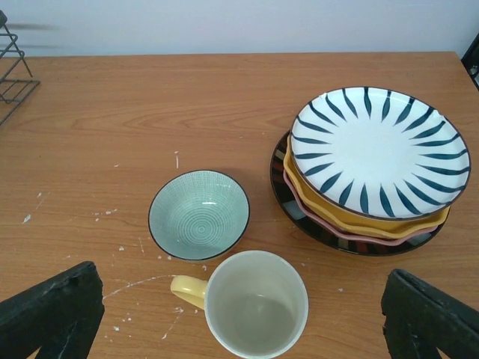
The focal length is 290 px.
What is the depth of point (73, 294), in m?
0.080
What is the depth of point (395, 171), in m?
0.335
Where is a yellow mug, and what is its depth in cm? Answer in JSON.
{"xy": [256, 303], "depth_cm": 30.9}
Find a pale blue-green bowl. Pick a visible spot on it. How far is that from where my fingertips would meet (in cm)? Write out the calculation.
Where the fingertips would meet: at (243, 277), depth ~ 9.6 cm
Pale blue-green bowl: at (198, 215), depth ~ 36.9 cm
Ahead = object depth - fingertip depth = 36.9 - 9.6 = 27.3 cm
Right of the fingertips ~ -5.2 cm
Down from the fingertips ~ 1.4 cm
Total distance = sqrt(ahead**2 + right**2 + down**2) = sqrt(27.3**2 + (-5.2)**2 + 1.4**2) = 27.8 cm
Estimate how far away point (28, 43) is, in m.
0.616
